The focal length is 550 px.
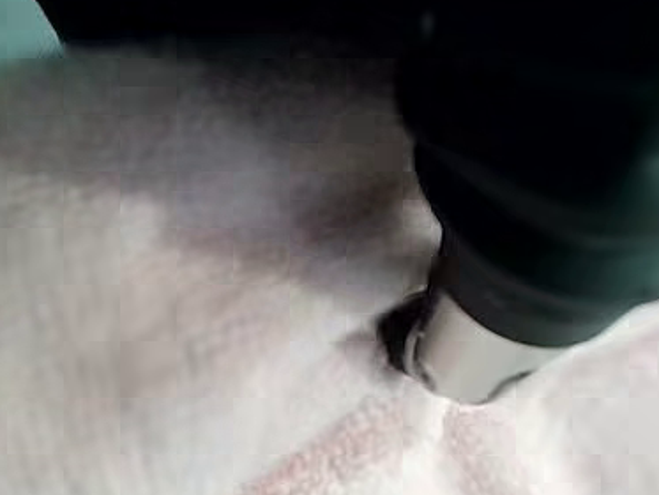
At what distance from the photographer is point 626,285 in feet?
0.218

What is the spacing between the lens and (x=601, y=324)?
7.5 cm

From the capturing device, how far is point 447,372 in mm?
89

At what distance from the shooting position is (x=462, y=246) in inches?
2.95

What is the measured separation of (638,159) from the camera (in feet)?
0.179

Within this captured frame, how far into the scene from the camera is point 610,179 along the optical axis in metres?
0.057
